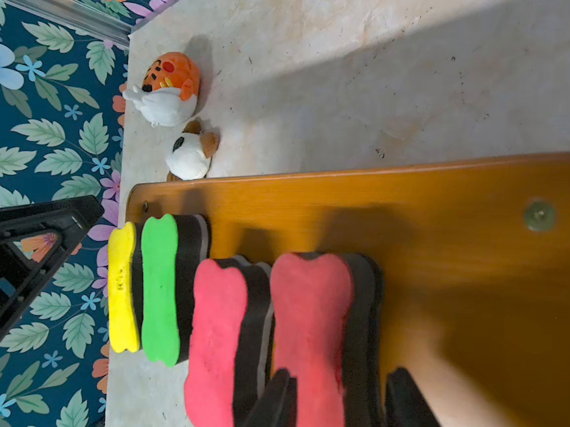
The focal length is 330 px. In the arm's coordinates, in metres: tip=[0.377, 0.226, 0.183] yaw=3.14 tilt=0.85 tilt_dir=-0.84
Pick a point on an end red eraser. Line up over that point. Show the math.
End red eraser: at (310, 318)
Going straight down, the gripper lands at: (352, 375)
Error right in the picture: about -0.013 m
Error up in the picture: about 0.015 m
Picture right, in the arm's axes = (cos(yaw), sin(yaw)) = (cos(3.14), sin(3.14)) = (-1.000, 0.002)
Picture up, in the arm's axes = (-sin(yaw), cos(yaw)) = (-0.002, -1.000)
Move = error right * picture right + error up * picture up = -0.013 * (-1.000, 0.002) + 0.015 * (-0.002, -1.000) = (0.013, -0.015) m
Target = tip + move = (0.377, 0.226) + (0.013, -0.015) = (0.390, 0.211) m
Length of the move = sqrt(0.013^2 + (-0.015)^2) = 0.01985 m
Lined up to begin with (within 0.02 m)? 0.01985 < 0.02, so yes
